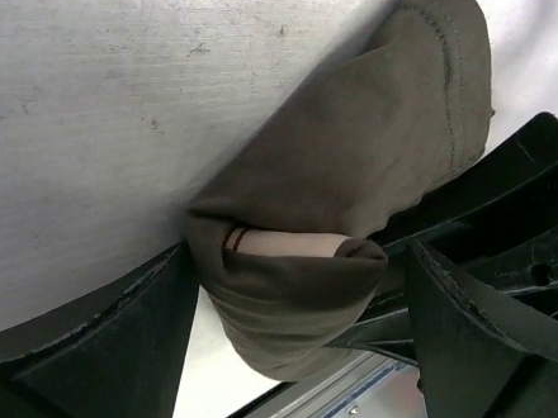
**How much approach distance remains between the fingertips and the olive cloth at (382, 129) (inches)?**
1.2 inches forward.

